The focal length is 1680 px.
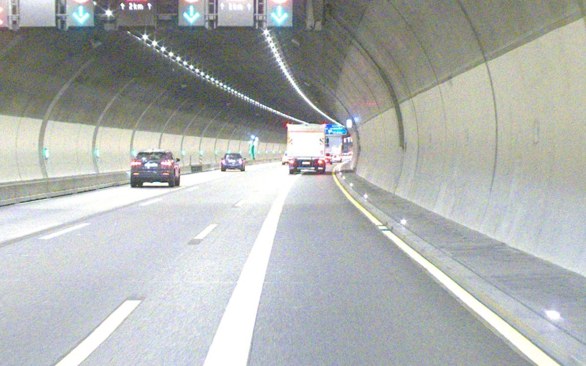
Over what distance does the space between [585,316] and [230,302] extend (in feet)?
12.5

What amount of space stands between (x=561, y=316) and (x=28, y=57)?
55600 millimetres

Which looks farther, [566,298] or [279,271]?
[279,271]

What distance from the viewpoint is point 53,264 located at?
72.4 ft

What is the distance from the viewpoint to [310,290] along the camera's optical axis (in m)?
18.4

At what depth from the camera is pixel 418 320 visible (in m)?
15.3

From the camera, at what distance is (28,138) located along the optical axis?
78016 millimetres

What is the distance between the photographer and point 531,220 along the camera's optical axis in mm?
25051

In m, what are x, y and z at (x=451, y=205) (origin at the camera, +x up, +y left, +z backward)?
(-0.52, -3.65, -38.81)

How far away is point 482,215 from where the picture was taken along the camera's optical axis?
31718 millimetres

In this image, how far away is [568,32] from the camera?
21.7 meters

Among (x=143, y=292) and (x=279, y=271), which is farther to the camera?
(x=279, y=271)

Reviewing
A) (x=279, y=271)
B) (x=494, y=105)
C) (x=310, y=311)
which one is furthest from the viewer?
(x=494, y=105)

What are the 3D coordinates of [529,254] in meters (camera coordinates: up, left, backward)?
(-0.98, -3.29, -23.37)

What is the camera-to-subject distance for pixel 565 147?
2311 cm

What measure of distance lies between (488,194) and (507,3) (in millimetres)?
6552

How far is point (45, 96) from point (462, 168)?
4367 cm

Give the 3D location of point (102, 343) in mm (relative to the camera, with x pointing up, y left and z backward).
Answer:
(-1237, 1481, -13082)

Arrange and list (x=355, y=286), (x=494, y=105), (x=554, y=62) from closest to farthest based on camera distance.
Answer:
(x=355, y=286), (x=554, y=62), (x=494, y=105)

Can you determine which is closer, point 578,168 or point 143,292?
point 143,292

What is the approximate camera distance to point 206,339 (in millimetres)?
13574

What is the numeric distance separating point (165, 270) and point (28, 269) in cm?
171

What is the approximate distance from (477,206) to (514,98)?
4948 millimetres
